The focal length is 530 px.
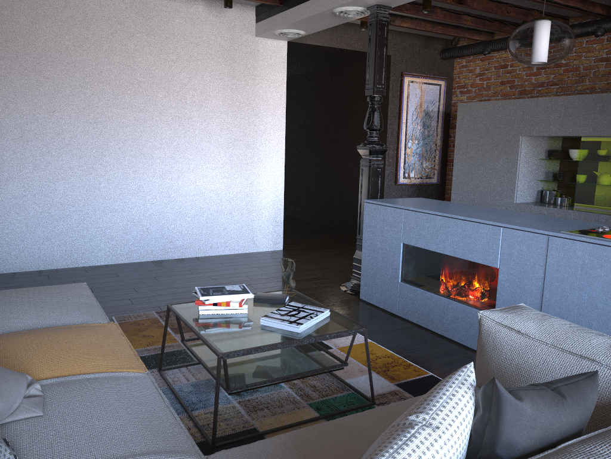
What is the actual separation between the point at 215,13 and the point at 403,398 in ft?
14.7

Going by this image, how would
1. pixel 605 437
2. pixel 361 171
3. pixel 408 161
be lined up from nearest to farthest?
pixel 605 437 < pixel 361 171 < pixel 408 161

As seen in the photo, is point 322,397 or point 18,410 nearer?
point 18,410

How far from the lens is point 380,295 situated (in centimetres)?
416

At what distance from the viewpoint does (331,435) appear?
1633 mm

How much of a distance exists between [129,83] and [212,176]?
1249 millimetres

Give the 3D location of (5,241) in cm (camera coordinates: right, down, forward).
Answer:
(-279, 8, 491)

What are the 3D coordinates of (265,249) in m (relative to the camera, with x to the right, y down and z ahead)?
(-0.48, 0.20, 6.29)

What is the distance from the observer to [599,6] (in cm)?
525

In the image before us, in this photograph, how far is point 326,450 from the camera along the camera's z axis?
154 cm

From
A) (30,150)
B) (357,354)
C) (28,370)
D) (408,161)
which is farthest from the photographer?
(408,161)

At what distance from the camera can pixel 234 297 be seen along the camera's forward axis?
2.70 metres

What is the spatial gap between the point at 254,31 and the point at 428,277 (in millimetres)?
3567

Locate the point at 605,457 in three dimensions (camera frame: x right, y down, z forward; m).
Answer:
(0.61, 0.46, 1.08)

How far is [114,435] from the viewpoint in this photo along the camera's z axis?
1552 millimetres

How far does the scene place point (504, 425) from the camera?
113 centimetres

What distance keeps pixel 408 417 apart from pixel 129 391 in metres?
1.12

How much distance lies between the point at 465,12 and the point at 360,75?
1.89 metres

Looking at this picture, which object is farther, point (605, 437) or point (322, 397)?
point (322, 397)

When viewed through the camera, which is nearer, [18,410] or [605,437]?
[605,437]

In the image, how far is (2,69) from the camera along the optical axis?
469 centimetres

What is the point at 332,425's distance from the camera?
1.71 metres

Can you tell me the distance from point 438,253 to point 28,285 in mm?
3436
